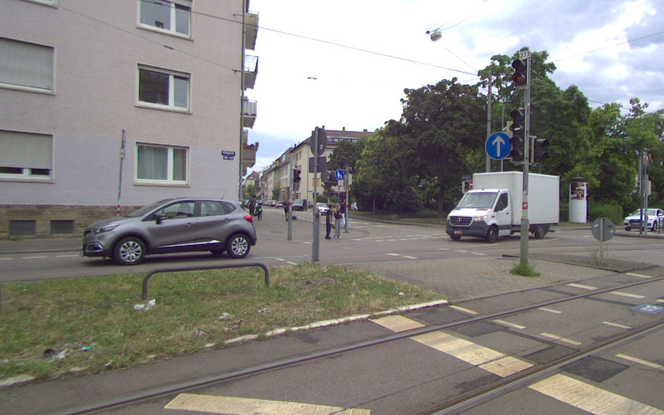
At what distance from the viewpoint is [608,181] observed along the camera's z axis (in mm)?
42049

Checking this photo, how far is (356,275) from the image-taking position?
26.1 feet

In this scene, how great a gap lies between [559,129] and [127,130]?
26660 mm

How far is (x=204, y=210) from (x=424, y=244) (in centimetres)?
765

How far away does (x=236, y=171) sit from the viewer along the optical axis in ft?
60.8

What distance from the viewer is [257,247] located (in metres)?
11.6

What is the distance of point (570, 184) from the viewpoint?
1468 inches

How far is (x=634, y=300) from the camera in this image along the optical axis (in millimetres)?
6574

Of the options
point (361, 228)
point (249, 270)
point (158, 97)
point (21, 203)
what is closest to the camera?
point (249, 270)

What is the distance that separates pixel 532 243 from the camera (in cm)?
1572

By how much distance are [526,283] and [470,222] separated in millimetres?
9999

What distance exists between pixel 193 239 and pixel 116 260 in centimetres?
173

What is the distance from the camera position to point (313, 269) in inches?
336

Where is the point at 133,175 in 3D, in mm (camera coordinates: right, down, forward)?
(-7565, -1172, 16395)

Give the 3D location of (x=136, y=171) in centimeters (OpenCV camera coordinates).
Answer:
(-766, -136, 1683)

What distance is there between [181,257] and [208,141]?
831 cm

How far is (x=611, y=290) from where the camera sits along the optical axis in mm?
7319

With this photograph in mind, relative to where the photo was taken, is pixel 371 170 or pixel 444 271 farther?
pixel 371 170

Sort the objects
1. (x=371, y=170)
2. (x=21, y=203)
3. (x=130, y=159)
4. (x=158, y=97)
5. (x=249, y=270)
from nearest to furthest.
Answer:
(x=249, y=270)
(x=21, y=203)
(x=130, y=159)
(x=158, y=97)
(x=371, y=170)

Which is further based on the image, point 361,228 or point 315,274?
point 361,228

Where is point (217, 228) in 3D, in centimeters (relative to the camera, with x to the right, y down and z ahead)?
(-291, 52, 1093)

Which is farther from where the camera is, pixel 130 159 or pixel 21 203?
pixel 130 159

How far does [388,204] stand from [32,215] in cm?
3277
